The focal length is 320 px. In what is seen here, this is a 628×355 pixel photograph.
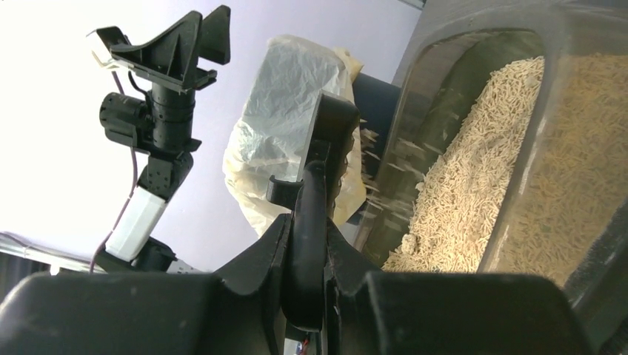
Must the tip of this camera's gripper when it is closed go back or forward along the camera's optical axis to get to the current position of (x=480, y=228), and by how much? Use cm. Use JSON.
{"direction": "forward", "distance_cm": 14.0}

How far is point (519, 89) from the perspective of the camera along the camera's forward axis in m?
0.297

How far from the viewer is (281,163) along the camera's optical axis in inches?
14.56

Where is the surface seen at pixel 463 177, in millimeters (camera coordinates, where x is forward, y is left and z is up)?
(331, -159, 4)

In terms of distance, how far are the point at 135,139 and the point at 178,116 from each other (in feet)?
0.251

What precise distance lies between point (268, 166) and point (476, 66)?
24.6 centimetres

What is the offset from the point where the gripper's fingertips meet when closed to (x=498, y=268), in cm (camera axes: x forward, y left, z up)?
(1.2, -9.9, -2.6)

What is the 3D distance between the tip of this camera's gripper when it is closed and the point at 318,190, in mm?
18

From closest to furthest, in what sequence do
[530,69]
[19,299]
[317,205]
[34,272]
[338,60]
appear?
[19,299] → [317,205] → [530,69] → [338,60] → [34,272]

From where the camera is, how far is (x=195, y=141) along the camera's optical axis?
0.485 m

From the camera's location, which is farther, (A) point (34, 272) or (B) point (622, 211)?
(A) point (34, 272)

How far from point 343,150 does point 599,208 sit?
12.4cm

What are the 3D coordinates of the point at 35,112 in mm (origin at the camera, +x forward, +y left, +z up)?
(829, 720, 180)

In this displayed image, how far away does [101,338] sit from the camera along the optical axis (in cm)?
3.0

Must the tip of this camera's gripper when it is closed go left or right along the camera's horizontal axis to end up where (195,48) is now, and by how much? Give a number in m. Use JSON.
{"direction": "left", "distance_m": 0.126}

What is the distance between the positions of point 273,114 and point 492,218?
0.242m

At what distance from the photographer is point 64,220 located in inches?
37.01

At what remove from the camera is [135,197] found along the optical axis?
0.520m

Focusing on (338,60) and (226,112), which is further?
(226,112)

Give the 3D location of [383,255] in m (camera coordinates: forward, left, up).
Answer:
(0.416, -0.095, -0.096)

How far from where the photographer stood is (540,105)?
0.145 meters

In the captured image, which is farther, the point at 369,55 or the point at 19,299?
the point at 369,55

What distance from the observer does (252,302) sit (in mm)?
50

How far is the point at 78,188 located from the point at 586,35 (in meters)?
1.100

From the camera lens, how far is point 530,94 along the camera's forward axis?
28.6 cm

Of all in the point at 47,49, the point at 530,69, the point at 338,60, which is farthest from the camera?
the point at 47,49

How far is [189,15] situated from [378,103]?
0.240 m
